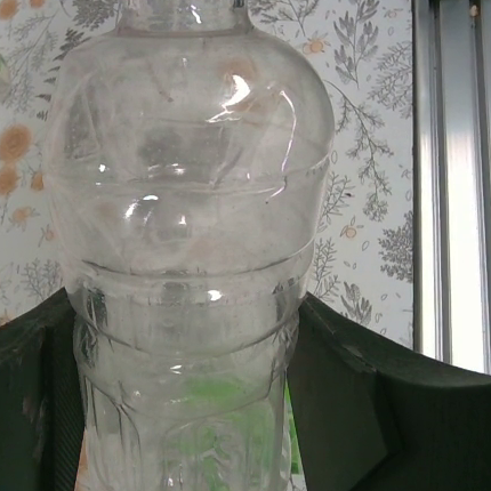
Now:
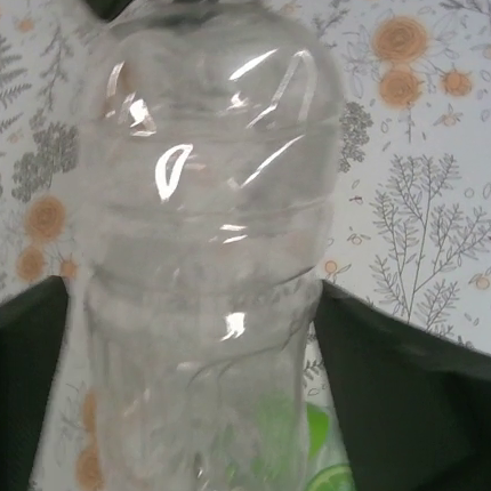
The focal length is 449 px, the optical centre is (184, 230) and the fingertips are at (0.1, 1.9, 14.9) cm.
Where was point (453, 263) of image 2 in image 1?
[324, 222]
